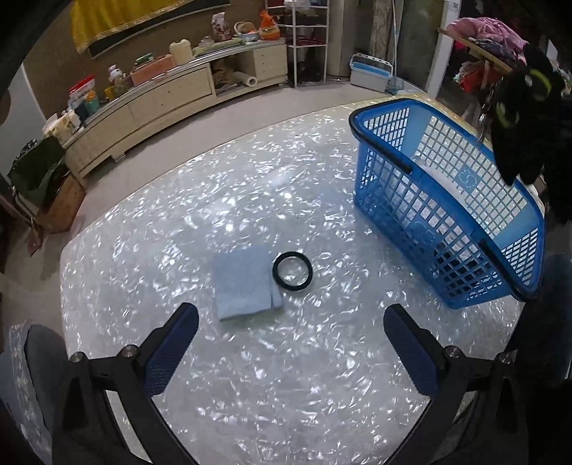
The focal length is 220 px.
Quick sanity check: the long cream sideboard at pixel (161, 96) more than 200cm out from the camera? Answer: Nope.
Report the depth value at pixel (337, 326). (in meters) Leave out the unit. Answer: 0.225
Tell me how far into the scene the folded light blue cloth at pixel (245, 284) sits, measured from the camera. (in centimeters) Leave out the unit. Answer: 24.5
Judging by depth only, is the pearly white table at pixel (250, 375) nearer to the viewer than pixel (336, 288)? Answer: Yep.
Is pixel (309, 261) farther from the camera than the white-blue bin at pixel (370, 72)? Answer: Nope.
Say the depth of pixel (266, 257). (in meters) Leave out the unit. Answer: 0.264
